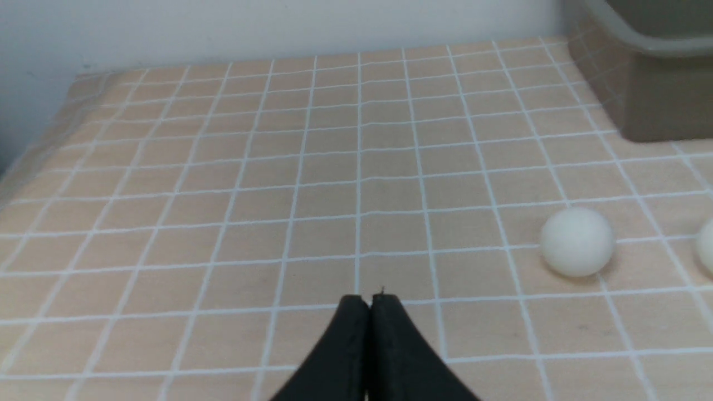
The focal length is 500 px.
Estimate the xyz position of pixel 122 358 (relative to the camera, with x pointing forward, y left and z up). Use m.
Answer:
(0.274, 0.128, -0.082)

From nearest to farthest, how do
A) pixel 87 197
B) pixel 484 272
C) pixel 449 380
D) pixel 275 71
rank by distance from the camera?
pixel 449 380 → pixel 484 272 → pixel 87 197 → pixel 275 71

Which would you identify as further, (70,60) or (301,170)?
(70,60)

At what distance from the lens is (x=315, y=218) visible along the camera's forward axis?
349mm

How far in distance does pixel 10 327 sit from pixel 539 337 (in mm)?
301

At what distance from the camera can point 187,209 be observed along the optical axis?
14.40 inches

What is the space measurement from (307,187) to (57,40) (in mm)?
377

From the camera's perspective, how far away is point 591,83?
1.441 ft

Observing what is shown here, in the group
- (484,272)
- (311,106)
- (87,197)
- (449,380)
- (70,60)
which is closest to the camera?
(449,380)

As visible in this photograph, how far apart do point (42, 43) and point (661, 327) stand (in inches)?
24.81

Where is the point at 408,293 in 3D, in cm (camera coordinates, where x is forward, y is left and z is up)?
(29.5, -2.9, -5.1)

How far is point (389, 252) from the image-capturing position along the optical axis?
1.050ft

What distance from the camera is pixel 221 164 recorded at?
405mm

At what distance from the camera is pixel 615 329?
26.8cm

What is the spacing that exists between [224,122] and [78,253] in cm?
17.1

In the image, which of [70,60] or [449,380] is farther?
[70,60]

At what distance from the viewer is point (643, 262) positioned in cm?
29.9

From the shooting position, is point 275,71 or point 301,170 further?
point 275,71

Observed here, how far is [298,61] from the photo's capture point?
536 mm

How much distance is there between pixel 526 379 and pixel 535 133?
0.712ft

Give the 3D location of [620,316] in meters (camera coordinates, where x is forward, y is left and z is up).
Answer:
(0.274, -0.141, -0.059)

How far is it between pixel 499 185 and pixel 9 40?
544 mm

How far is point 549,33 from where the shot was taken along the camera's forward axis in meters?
0.54
